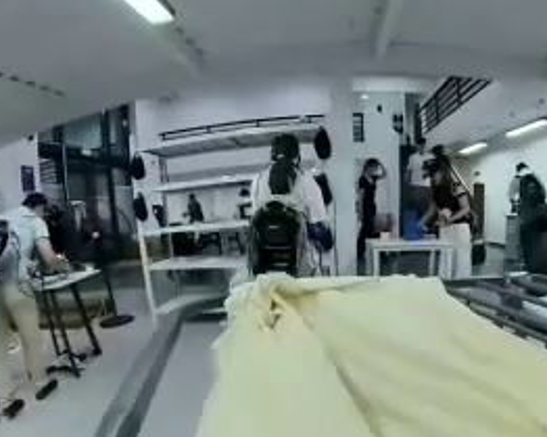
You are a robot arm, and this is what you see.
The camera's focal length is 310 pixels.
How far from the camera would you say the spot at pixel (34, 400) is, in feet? 5.9
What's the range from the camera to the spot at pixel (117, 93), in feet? 12.9
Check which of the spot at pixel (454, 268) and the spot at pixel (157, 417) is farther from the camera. spot at pixel (454, 268)
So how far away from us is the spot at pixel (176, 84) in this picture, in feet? 12.5
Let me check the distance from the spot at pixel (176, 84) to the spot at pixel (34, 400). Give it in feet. 11.5
